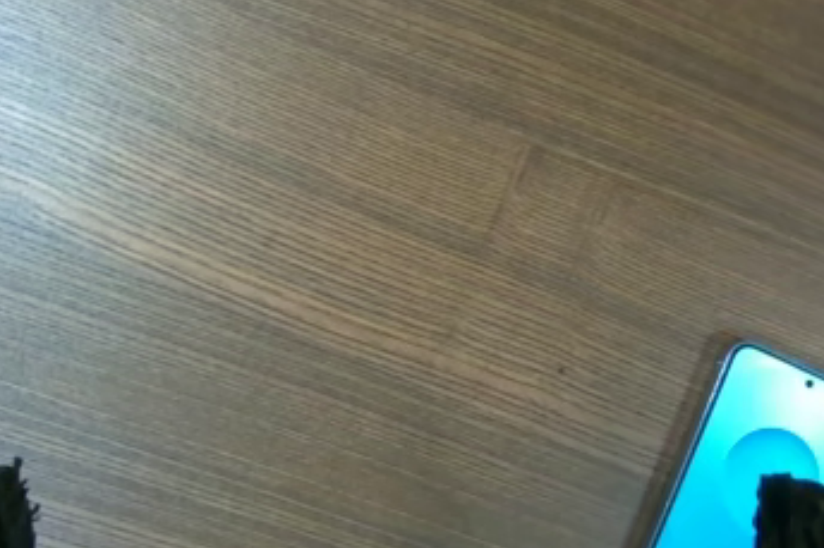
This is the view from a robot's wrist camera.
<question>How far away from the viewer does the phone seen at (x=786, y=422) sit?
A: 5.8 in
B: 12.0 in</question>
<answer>B: 12.0 in</answer>
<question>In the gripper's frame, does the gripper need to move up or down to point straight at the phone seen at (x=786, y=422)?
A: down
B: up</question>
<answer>A: down</answer>
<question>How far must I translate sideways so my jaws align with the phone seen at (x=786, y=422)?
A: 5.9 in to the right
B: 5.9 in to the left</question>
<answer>A: 5.9 in to the right</answer>
